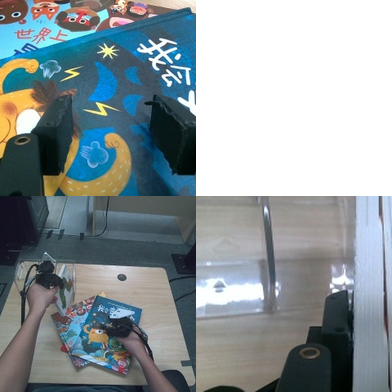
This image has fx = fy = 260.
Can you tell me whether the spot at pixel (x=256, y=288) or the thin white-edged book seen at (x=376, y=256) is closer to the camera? The thin white-edged book seen at (x=376, y=256)
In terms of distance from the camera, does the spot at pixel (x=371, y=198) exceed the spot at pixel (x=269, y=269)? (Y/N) N
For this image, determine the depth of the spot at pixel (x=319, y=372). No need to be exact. 7 cm
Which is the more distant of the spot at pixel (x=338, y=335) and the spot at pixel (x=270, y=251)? The spot at pixel (x=270, y=251)
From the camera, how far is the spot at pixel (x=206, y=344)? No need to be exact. 23 cm
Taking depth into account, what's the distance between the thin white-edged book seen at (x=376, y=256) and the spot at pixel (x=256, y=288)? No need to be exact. 17 cm
